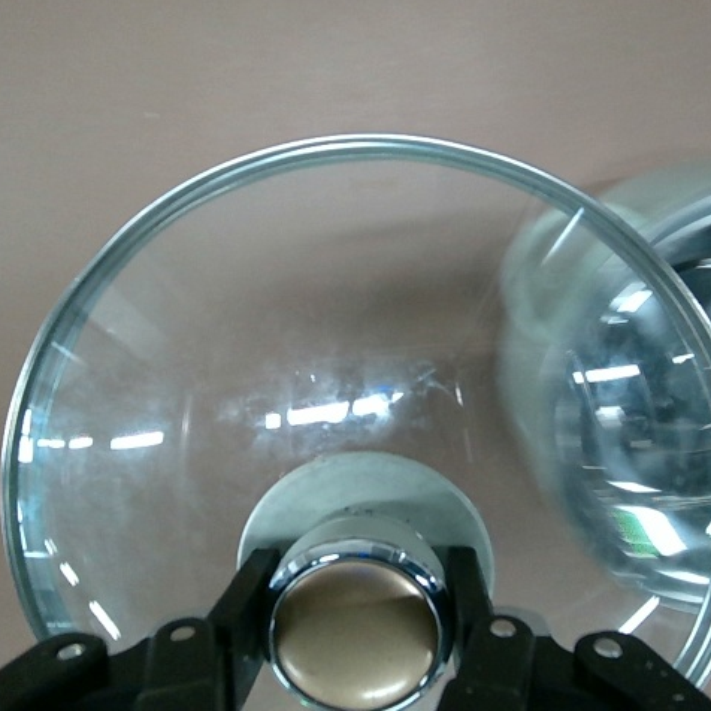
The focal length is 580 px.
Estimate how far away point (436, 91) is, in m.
0.365
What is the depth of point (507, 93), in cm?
36.4
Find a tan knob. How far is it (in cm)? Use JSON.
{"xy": [354, 640], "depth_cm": 12.9}
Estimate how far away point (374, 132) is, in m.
0.373
